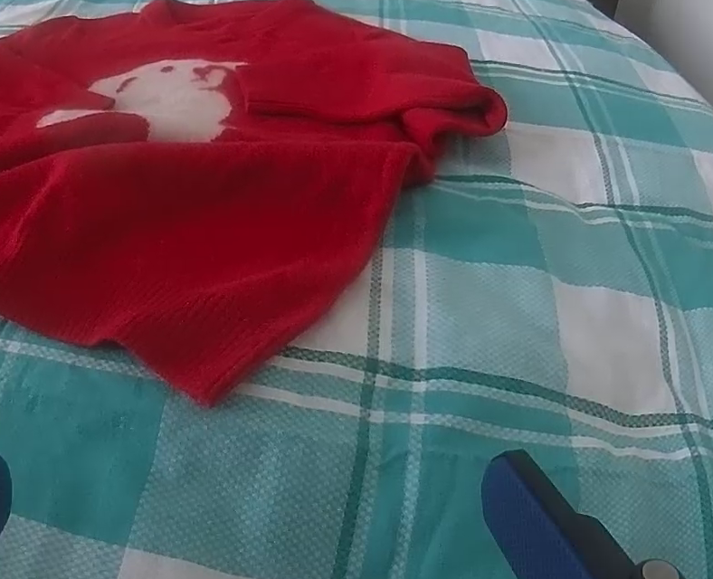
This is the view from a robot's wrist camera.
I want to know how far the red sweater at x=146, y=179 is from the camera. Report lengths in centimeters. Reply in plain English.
Close to 25.7 cm.
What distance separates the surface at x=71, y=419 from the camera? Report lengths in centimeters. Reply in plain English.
19.2 cm.
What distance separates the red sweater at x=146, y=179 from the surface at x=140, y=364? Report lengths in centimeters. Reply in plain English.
Roughly 9.8 cm in a straight line.
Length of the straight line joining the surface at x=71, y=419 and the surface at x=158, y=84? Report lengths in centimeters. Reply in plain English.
My estimate is 28.0 cm.
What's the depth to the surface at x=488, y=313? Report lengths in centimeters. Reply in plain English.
26.4 cm, roughly.
